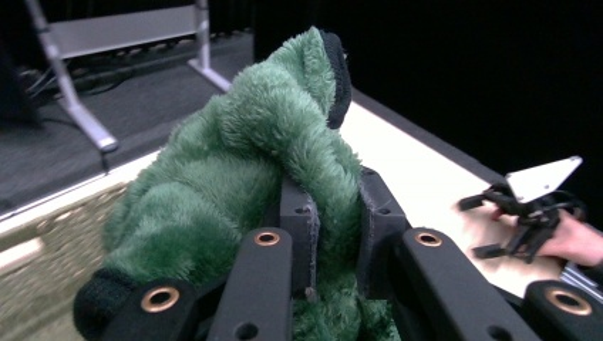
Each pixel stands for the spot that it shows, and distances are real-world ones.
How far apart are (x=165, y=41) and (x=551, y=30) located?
2.159 meters

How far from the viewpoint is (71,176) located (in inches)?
46.89

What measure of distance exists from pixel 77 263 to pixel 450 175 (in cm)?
61.2

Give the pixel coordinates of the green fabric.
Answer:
(285, 158)

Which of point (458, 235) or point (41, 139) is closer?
point (458, 235)

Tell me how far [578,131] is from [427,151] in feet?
1.742

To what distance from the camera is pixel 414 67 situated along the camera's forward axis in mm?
1091

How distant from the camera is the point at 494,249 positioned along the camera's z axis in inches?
17.94

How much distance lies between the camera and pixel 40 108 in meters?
1.414

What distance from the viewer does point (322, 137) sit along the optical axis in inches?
3.56

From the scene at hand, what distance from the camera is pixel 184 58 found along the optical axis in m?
2.046

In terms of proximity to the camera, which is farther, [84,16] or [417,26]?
[84,16]

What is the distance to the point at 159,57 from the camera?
2.003 meters

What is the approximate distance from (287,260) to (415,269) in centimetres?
2.7

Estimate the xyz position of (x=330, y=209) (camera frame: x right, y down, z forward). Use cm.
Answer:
(0.8, 1.1, 8.8)

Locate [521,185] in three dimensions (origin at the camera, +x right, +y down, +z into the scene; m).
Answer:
(0.319, 0.021, 0.445)

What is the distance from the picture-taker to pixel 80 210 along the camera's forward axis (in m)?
0.300

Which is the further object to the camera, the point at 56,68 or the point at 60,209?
the point at 56,68
